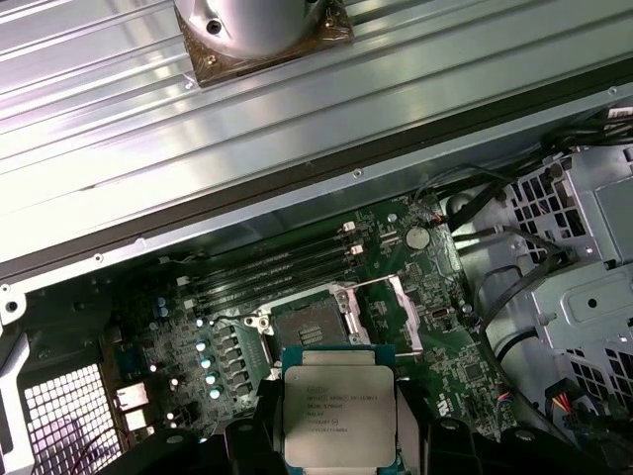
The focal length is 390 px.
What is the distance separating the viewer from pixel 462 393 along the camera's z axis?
0.330 meters

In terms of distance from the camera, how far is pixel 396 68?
1.232 feet

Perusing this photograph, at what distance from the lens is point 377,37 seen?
14.97 inches

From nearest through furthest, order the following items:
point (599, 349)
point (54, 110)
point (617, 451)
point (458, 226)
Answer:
point (617, 451) → point (599, 349) → point (458, 226) → point (54, 110)

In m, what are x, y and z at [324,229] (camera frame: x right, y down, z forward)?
(0.007, -0.012, 0.341)

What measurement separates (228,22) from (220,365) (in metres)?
0.296

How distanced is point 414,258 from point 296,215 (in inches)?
4.64

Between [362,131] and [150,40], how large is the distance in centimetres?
23.1

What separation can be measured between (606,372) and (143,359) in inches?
14.59

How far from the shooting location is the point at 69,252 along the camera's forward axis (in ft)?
0.640

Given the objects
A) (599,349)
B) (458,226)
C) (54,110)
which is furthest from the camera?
(54,110)

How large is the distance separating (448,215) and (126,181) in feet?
1.004

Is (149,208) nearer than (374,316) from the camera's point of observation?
No

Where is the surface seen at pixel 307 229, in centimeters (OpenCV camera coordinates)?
(-0.8, -1.2, 34.3)

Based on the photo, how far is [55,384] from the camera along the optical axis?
0.254 metres

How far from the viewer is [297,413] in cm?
14.7

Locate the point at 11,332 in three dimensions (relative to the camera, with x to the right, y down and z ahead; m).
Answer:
(-0.160, 0.047, 0.202)

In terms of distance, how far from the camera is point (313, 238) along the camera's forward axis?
342 millimetres

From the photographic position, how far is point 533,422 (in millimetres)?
336

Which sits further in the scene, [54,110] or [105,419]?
[54,110]

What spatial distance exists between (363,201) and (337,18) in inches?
7.39

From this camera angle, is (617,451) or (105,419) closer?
(617,451)

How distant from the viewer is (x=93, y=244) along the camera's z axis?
0.641 ft
